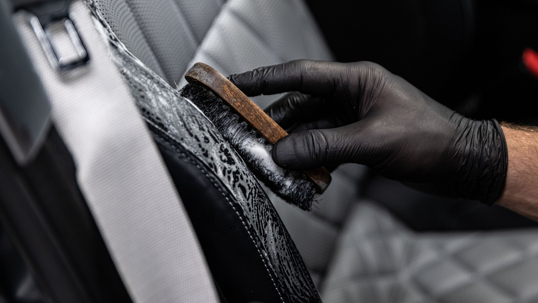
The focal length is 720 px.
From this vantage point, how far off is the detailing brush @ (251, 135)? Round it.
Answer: Approximately 0.48 m.
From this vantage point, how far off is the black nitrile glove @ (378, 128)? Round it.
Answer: Approximately 0.53 m.
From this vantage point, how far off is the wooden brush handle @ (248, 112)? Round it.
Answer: Approximately 0.47 m.
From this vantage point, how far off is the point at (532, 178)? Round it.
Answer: Approximately 0.58 m.
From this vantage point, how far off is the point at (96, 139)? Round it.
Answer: Approximately 0.35 m.
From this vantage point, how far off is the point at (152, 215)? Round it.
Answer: Approximately 0.36 m.
